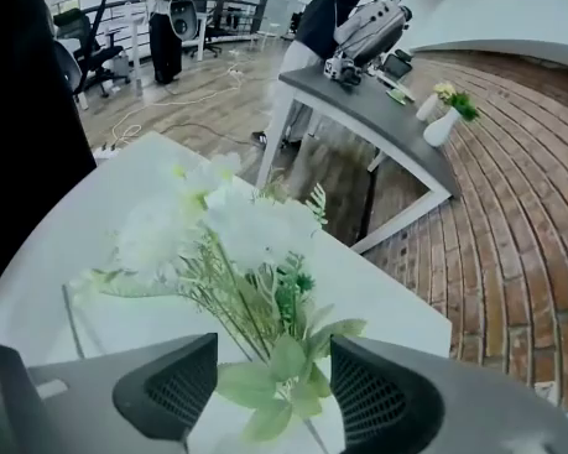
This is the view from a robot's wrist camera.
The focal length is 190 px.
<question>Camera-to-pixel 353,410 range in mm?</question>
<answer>77 mm</answer>
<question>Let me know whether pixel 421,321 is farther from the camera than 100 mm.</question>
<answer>yep</answer>
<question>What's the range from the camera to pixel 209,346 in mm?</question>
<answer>91 mm</answer>
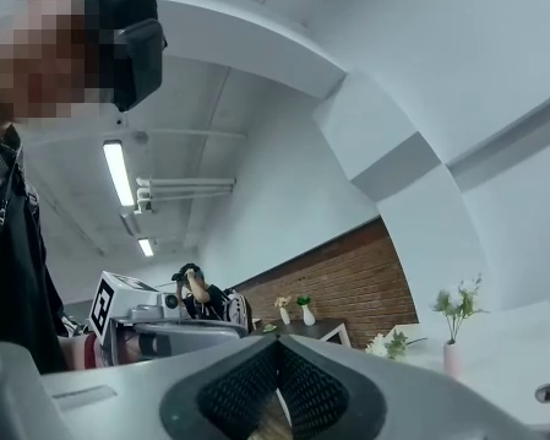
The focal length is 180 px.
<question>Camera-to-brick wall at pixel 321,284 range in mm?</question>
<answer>1679 mm</answer>
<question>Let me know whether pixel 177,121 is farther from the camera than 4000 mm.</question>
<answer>nope</answer>
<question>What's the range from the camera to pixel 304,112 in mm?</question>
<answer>1499 mm</answer>
